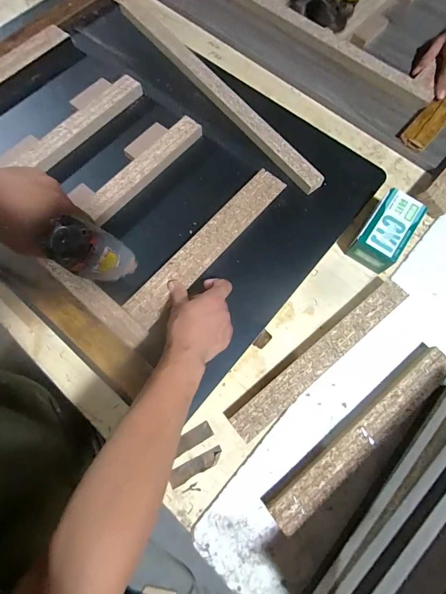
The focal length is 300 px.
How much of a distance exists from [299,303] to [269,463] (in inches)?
8.80

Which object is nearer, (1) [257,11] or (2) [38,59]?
(2) [38,59]

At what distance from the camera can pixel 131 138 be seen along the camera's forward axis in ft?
1.735

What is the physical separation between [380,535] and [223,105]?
2.191ft

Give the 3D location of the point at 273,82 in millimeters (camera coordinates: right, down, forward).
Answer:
(104, -439, 611)

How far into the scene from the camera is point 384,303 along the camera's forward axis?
1.422ft

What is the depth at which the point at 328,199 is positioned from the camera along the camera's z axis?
0.501 meters

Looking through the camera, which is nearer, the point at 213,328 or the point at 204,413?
the point at 213,328

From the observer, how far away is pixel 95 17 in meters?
0.626

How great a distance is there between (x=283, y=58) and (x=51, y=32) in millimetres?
457

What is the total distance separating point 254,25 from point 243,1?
0.058 meters

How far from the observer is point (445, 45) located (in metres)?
0.559

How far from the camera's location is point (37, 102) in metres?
0.569

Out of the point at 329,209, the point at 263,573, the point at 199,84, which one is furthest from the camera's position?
the point at 199,84

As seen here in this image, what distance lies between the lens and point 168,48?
58.7 cm

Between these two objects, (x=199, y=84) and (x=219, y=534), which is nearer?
(x=219, y=534)

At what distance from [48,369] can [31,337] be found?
56 millimetres

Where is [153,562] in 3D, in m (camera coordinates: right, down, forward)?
(-0.269, 1.022, 1.152)

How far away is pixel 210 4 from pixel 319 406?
0.849 m

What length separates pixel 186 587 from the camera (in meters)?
1.041

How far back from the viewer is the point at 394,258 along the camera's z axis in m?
0.427

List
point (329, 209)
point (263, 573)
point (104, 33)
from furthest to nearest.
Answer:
point (104, 33) > point (329, 209) > point (263, 573)

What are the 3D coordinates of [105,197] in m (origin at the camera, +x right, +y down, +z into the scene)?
(-0.185, -0.156, 0.470)
